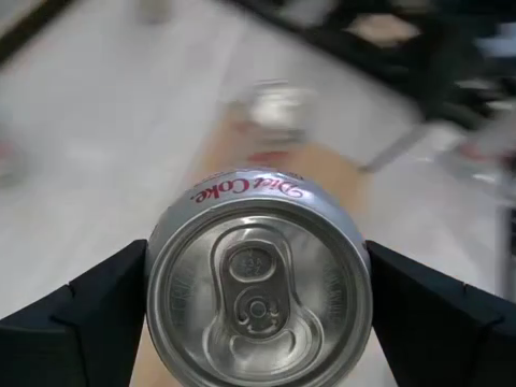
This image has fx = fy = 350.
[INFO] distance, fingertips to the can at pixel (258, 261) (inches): 0.9
